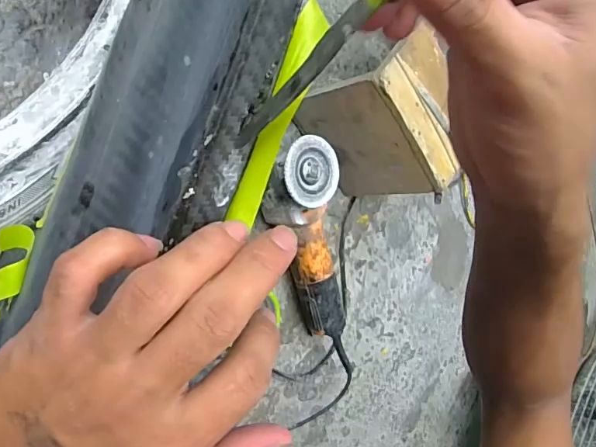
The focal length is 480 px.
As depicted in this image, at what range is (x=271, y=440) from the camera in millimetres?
191

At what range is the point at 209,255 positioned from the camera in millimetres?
162

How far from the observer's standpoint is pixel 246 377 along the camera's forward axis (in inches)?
6.58

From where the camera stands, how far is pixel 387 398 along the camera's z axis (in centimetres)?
81.5

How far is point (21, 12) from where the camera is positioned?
429 mm

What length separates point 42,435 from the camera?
13.9 centimetres

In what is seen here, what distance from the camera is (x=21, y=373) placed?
14.7 centimetres

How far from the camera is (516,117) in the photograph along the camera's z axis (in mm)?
128

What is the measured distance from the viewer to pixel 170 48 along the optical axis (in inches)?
7.36
